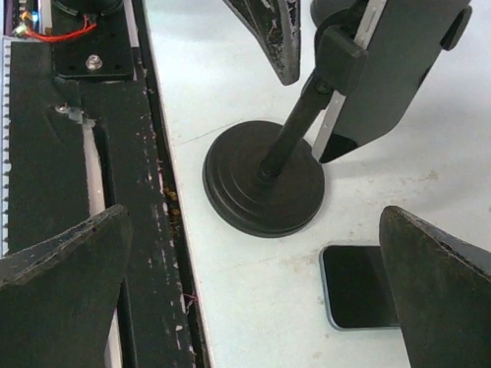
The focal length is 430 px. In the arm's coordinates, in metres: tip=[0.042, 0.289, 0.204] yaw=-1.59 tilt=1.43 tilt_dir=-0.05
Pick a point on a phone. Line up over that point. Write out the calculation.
Phone: pixel (354, 278)
Where the gripper would land: (193, 321)
Error right in the image ≈ 0.134 m
Error up in the image ≈ 0.040 m
Image right, in the arm's axes = (cos(yaw), sin(yaw)) = (cos(-1.59), sin(-1.59)) = (-0.019, -1.000)
Image up, in the arm's axes = (-sin(yaw), cos(yaw)) = (1.000, -0.019)
Move = error right · image right + error up · image up = 0.134 · (-0.019, -1.000) + 0.040 · (1.000, -0.019) = (0.037, -0.135) m
New position = tip + move = (0.042, 0.289) + (0.037, -0.135) = (0.079, 0.154) m
Distance to move = √(0.037² + (-0.135)²) = 0.140 m
Already lined up (within 0.02 m)? 0.140 ≥ 0.02, so no
